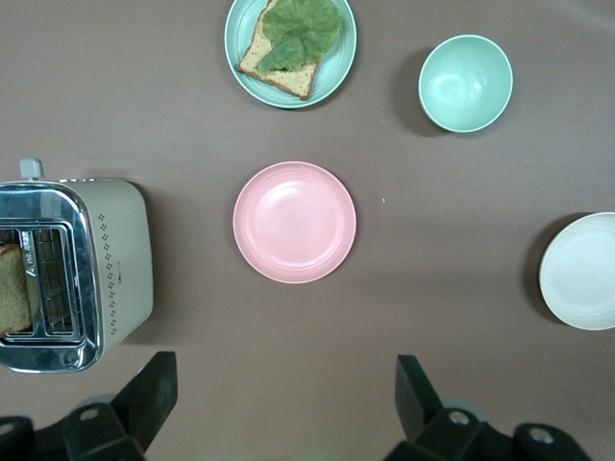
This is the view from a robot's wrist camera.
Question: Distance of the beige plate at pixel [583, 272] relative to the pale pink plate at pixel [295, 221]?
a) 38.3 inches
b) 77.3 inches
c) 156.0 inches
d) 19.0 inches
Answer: d) 19.0 inches

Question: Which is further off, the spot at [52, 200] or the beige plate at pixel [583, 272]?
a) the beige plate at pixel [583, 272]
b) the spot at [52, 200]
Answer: a) the beige plate at pixel [583, 272]

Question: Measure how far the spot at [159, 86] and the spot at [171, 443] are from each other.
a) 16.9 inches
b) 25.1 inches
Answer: b) 25.1 inches

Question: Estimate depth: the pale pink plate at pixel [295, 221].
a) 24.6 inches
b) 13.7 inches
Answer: a) 24.6 inches

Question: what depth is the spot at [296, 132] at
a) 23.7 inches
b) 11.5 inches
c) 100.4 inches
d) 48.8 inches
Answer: a) 23.7 inches

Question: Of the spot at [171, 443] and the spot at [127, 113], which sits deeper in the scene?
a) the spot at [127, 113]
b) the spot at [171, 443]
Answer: b) the spot at [171, 443]

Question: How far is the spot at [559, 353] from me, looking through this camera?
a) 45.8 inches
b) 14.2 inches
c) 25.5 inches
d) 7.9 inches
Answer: c) 25.5 inches

